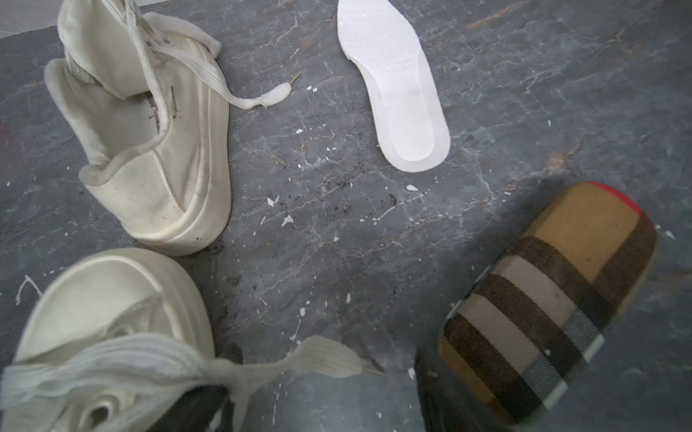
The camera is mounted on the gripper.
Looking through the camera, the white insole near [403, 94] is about 23 centimeters away.
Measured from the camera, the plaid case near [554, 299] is 14 centimeters away.
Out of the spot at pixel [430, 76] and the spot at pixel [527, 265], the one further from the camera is the spot at pixel [430, 76].
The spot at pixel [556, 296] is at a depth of 14 centimeters.
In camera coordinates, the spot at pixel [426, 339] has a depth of 17 centimeters.
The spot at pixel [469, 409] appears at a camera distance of 6 centimeters.
